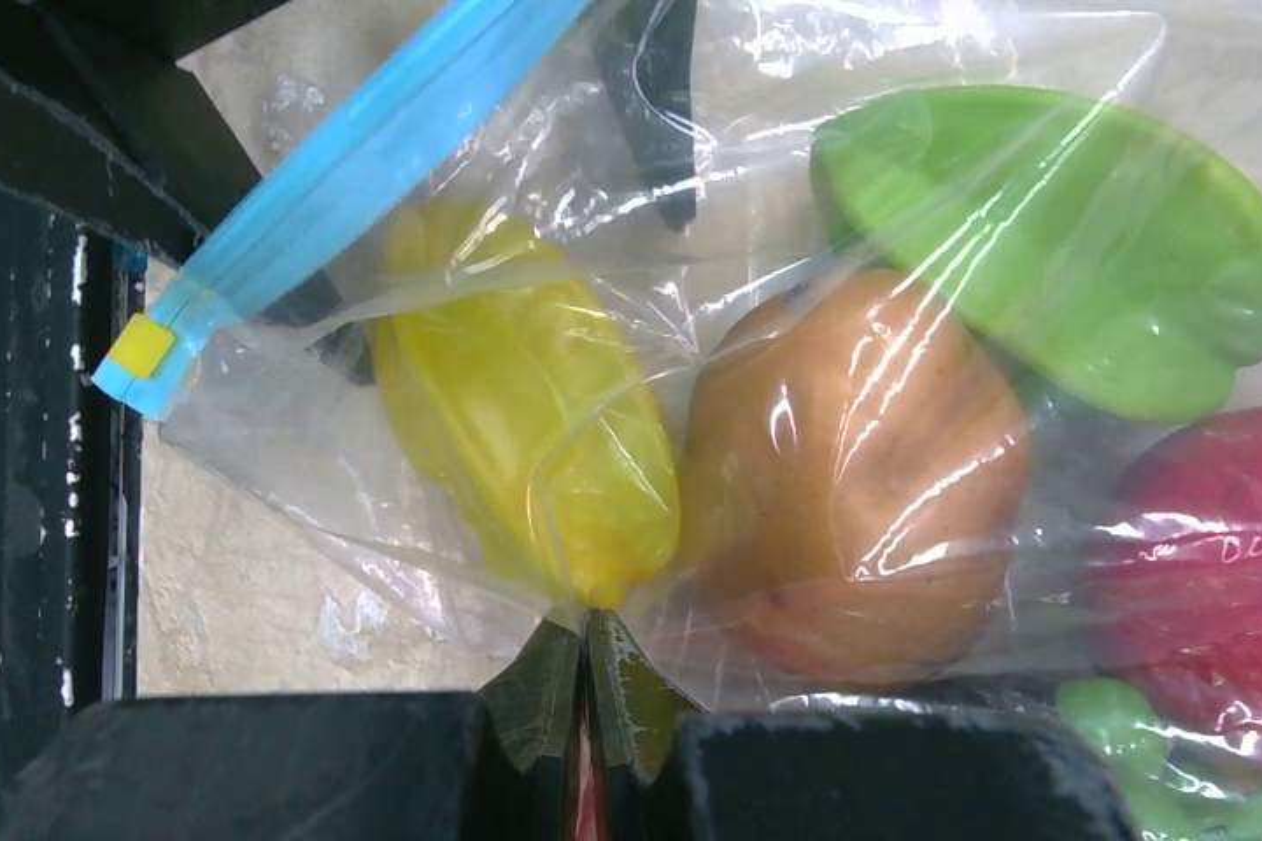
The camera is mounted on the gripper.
Which way, leftward or rightward in the camera's view, must the brown fruit at column 854, row 465 be slid to knock into the yellow fake fruit at column 524, row 412?
Answer:
leftward
Turn the photo upside down with a half-turn. Is the brown fruit at column 854, row 465 then to the left or right of the yellow fake fruit at column 524, row 412?
Answer:
left
